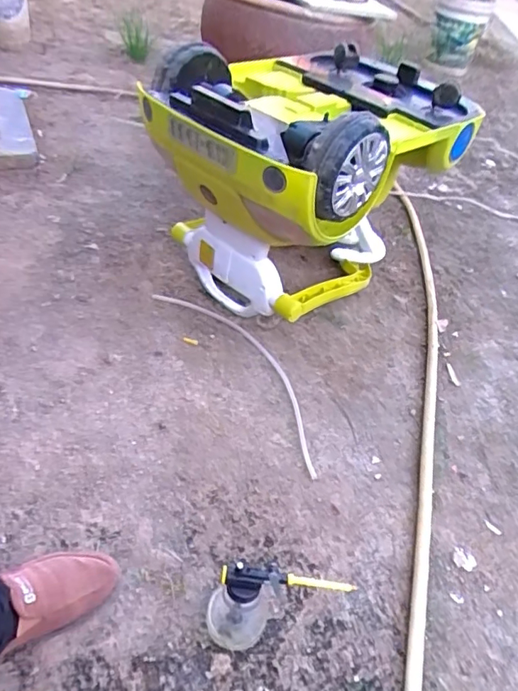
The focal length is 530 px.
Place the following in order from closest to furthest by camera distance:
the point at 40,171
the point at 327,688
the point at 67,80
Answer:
1. the point at 327,688
2. the point at 40,171
3. the point at 67,80

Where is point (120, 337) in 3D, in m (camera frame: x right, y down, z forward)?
(-0.289, -0.017, 1.106)

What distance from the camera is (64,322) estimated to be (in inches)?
45.03

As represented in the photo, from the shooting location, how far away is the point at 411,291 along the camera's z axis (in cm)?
121.7

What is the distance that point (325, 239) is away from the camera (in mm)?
869

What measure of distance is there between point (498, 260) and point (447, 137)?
20.32 inches

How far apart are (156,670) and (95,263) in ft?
2.998

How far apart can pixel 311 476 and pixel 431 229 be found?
31.31 inches

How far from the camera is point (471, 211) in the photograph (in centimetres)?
146.2

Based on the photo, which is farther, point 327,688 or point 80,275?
point 80,275

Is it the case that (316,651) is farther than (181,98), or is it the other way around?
(181,98)

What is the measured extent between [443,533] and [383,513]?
96 mm

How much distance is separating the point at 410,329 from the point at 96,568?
0.771 m

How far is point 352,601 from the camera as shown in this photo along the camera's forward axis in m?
0.751

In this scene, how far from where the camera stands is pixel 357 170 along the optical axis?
794 millimetres

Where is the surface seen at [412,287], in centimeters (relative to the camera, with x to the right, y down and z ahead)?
(35.4, -13.3, 122.5)

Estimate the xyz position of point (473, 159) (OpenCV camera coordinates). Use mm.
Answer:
(637, -552, 1574)

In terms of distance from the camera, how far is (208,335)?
1.121 m

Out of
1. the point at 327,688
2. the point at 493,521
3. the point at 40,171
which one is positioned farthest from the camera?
the point at 40,171

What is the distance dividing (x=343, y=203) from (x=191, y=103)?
1.013 ft

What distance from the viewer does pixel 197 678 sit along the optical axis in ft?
2.202

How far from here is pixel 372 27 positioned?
48.78 inches

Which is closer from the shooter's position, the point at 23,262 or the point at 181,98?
the point at 181,98
